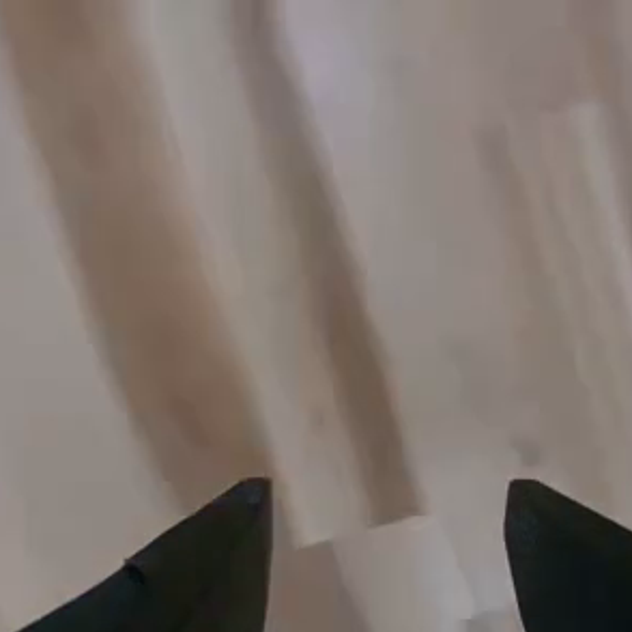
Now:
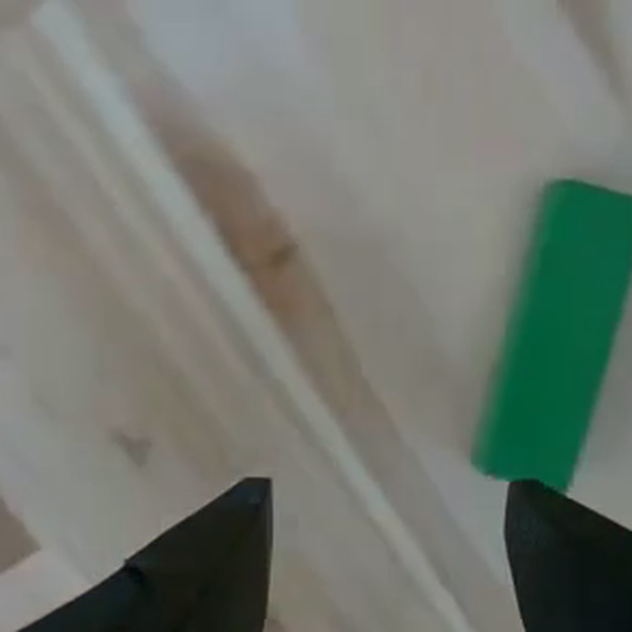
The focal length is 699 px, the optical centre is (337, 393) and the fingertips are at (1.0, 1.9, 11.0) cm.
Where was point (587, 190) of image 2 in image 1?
out of view
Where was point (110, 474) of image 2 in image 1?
[503, 470]
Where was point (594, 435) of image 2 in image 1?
out of view
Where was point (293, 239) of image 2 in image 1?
out of view
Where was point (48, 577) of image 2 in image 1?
[421, 538]
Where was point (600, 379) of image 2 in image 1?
out of view
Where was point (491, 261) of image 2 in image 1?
out of view
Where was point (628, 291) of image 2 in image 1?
out of view
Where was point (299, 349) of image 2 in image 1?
out of view
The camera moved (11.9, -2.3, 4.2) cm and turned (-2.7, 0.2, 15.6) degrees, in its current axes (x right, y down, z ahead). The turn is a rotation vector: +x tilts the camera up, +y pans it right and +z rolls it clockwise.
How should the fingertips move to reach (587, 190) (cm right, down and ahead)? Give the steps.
Same point in image 1: out of view, so can't triangulate
Depth ≈ 16.8 cm
Right of the camera = (x - centre x) · depth / focal length = (587 - 337) · 16.8 / 699 = 6.0 cm
Down from the camera = (y - centre y) · depth / focal length = (190 - 393) · 16.8 / 699 = -4.9 cm
Offset = (right, down, depth) - fingertips = (6.0, -4.9, 16.8) - (1.0, 1.9, 11.0) = (5.0, -6.8, 5.8) cm
Between the fingers? no
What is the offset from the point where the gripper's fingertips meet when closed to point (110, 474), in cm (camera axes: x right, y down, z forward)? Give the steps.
Same point in image 1: (503, 470)
Lens distortion: small
With the camera's turn undone = (503, 470) rotated by (2.7, -0.2, -15.6) degrees = (510, 390)
Parallax in x = 510 - 110 = 400 px
Pixels from centre = 510 - 337 = 173 px
Depth = (focal length · move right - pixels from centre · move ahead) / parallax = (699 · 11.9 - 173 · 4.2) / 400 = (8318.1 - 726.6) / 400 = 7591.5 / 400 = 19.0 cm
Right of the camera = (x - centre x) · depth / focal length = (110 - 337) · 19.0 / 699 = -6.2 cm
Down from the camera = (y - centre y) · depth / focal length = (474 - 393) · 19.0 / 699 = 2.2 cm
Offset = (right, down, depth) - fingertips = (-6.2, 2.2, 19.0) - (1.0, 1.9, 11.0) = (-7.2, 0.3, 8.0) cm
Between the fingers? no
